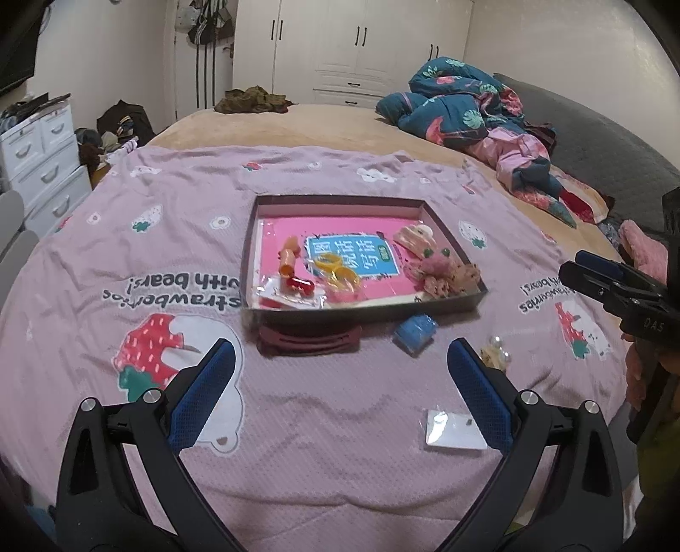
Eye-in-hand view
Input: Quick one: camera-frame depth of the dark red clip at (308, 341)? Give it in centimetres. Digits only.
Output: 25.8
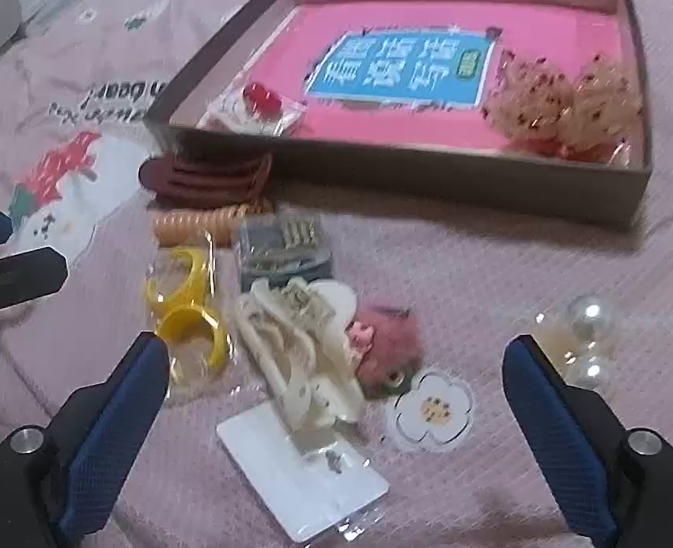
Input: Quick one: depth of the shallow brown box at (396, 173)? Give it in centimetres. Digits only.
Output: 23.6
